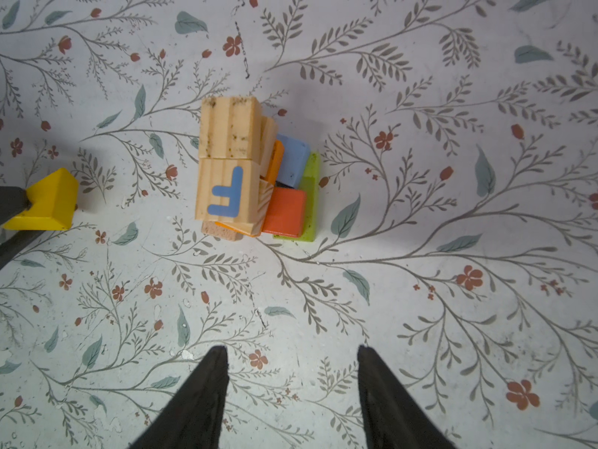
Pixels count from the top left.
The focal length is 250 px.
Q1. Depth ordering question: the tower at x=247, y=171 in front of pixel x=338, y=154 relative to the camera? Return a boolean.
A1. True

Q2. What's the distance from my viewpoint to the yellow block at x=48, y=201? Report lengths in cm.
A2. About 18.5 cm from the camera.

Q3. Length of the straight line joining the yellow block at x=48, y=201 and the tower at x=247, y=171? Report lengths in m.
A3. It's about 0.176 m.

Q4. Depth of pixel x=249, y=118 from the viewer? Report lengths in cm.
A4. About 12.3 cm from the camera.

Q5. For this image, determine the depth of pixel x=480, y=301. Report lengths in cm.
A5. Its depth is about 17.4 cm.

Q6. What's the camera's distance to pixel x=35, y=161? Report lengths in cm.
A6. It's roughly 23.5 cm from the lens.

